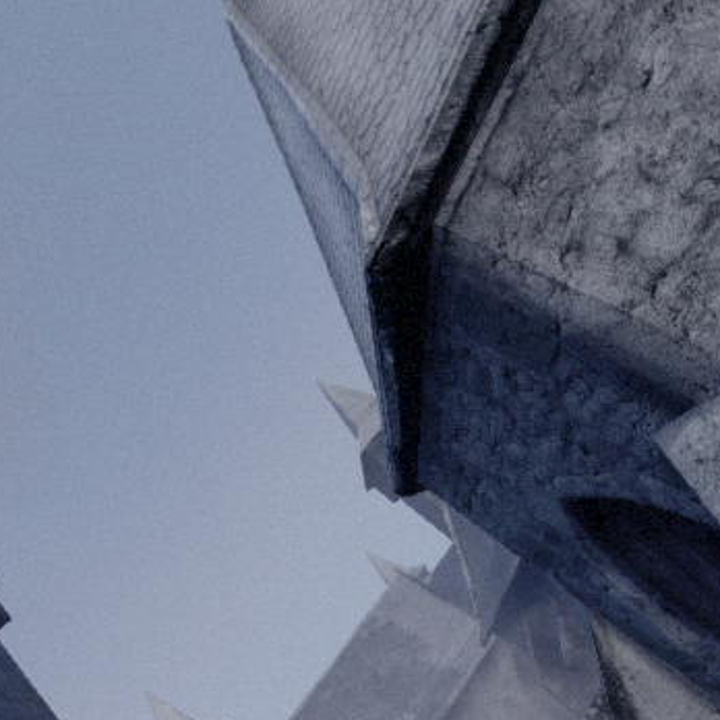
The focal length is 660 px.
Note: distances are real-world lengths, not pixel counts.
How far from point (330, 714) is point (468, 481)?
35.9m

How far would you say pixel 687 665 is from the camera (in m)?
4.34

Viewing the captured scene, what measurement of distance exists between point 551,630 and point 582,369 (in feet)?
66.8

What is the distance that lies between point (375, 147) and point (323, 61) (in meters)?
1.36

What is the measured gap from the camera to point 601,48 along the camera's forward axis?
8.88ft

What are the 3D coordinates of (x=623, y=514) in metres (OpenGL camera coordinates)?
(1.58, -0.91, -4.20)

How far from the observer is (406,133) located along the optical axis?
332 cm

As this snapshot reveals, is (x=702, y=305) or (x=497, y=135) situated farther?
(x=497, y=135)

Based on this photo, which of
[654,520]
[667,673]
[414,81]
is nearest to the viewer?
[414,81]

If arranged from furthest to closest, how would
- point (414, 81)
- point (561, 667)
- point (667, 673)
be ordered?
point (561, 667)
point (667, 673)
point (414, 81)

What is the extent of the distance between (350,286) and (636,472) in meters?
2.57

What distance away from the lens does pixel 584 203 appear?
2.76 meters

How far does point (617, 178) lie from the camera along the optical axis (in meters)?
2.70

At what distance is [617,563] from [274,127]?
4.86 m

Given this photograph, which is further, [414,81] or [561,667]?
[561,667]

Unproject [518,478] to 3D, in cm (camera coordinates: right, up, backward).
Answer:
(95, -70, -418)

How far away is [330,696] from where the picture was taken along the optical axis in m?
36.7

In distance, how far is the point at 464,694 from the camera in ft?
109

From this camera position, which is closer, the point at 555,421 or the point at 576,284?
the point at 576,284

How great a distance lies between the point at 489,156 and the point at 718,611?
3067 mm

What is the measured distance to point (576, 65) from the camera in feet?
9.03

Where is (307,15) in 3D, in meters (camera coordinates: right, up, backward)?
(-0.43, 2.80, -5.12)

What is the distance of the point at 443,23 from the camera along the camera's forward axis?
3343mm
